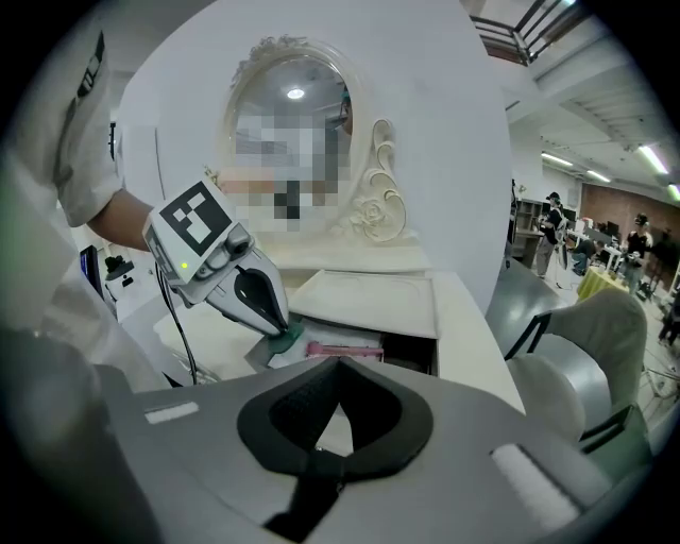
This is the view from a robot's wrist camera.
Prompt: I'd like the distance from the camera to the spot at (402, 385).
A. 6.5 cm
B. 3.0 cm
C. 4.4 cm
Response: A

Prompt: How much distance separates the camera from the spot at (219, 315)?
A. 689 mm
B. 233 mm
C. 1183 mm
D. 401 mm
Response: D

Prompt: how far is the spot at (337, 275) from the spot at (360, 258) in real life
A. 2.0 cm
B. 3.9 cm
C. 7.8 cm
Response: C

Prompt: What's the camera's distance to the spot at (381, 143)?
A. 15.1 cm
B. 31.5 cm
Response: B

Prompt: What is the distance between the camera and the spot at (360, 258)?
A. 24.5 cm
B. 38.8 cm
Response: B

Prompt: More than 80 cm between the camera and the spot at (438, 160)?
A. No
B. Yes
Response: A

